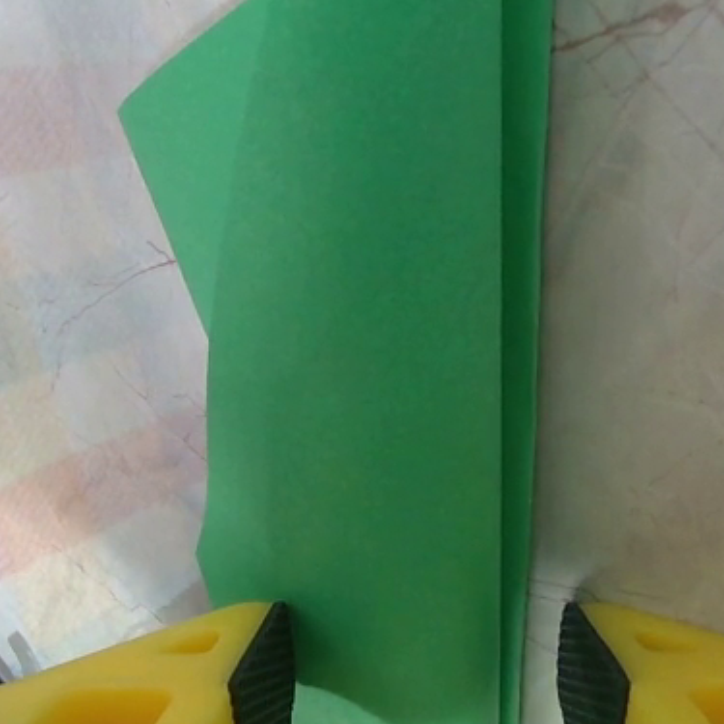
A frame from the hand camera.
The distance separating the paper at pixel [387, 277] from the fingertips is 4.8 cm.
